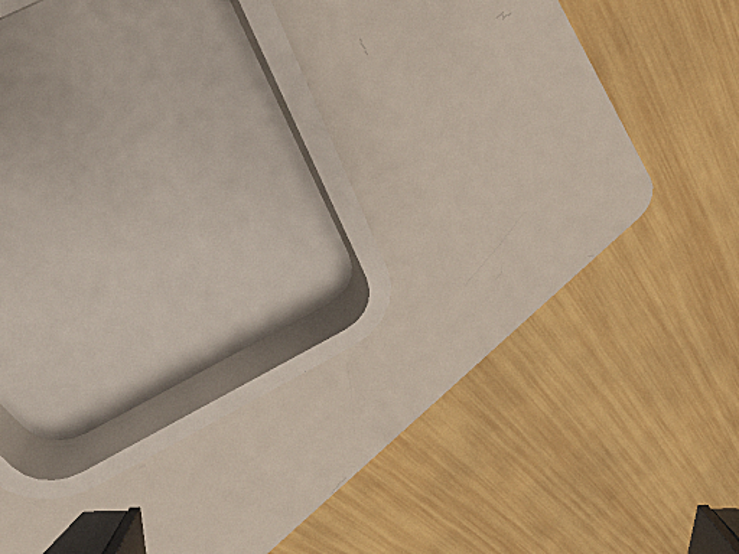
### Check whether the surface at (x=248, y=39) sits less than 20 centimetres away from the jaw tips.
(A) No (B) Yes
B

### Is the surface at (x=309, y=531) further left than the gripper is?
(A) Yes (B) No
A

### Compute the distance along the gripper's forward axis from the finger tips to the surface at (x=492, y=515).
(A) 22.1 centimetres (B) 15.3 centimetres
B

